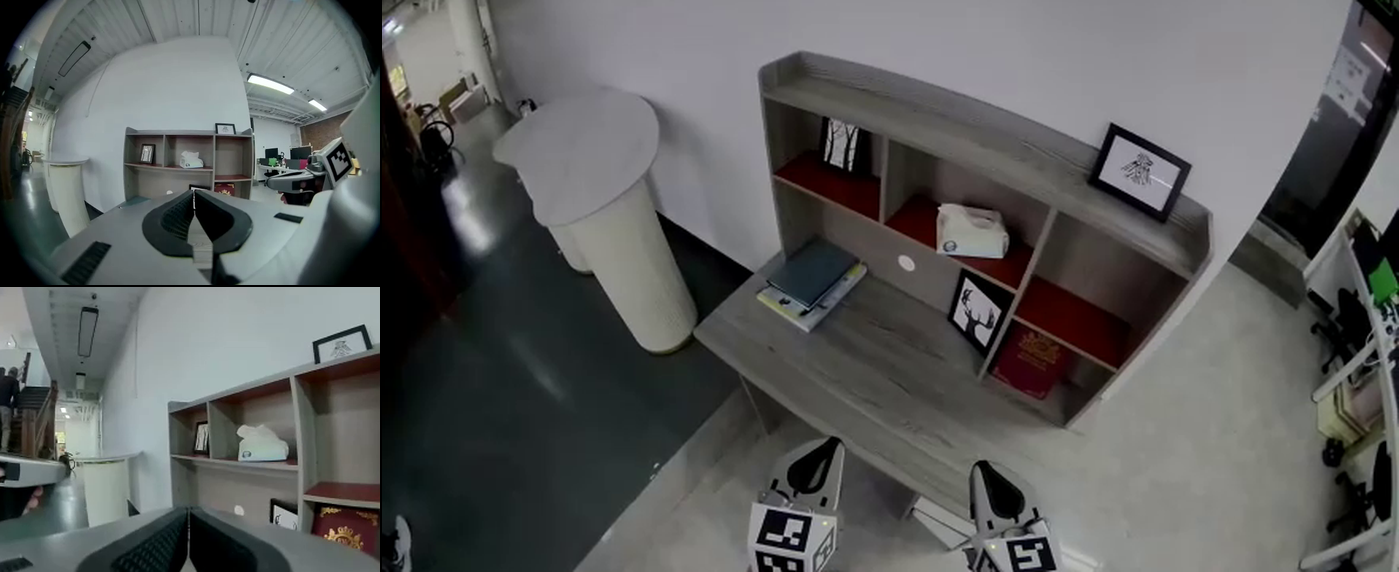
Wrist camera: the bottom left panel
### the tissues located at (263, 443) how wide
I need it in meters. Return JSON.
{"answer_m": 0.129}

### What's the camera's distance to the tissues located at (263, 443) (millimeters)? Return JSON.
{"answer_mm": 457}

